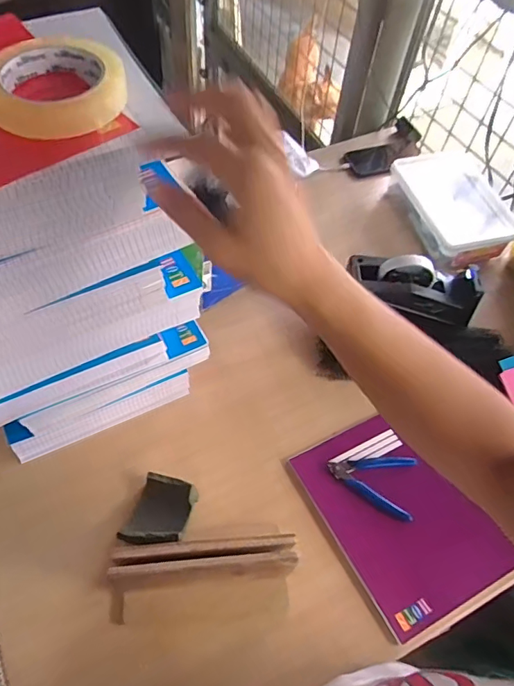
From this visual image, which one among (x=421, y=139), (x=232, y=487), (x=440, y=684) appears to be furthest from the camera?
(x=421, y=139)

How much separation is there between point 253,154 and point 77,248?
0.203 metres

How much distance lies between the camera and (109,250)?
0.431 meters

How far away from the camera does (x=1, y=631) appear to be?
1.850ft

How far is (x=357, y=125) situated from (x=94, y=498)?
3.393ft

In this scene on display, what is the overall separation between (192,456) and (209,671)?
0.267m

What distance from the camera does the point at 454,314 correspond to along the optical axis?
31.07 inches

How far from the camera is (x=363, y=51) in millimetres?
1093

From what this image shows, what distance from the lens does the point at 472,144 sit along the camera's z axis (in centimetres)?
103.6

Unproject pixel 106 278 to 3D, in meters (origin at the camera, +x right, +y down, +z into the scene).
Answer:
(-0.144, -0.060, 0.454)

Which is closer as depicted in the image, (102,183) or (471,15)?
(102,183)

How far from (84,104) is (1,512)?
1.743ft

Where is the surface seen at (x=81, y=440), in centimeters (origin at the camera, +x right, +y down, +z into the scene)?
(-24.5, 13.7, 64.6)

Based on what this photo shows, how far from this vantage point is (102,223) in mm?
399

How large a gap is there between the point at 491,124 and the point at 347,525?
80.8 centimetres

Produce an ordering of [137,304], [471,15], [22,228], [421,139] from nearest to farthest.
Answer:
1. [22,228]
2. [137,304]
3. [471,15]
4. [421,139]

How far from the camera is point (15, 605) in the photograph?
58.1 cm

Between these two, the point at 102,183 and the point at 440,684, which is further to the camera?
the point at 102,183

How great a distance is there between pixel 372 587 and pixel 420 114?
3.238 feet

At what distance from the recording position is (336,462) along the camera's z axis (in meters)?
0.660

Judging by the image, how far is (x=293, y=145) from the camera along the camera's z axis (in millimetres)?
767

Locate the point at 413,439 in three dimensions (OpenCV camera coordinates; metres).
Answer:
(0.117, 0.074, 0.367)

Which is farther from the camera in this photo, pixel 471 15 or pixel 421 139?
pixel 421 139
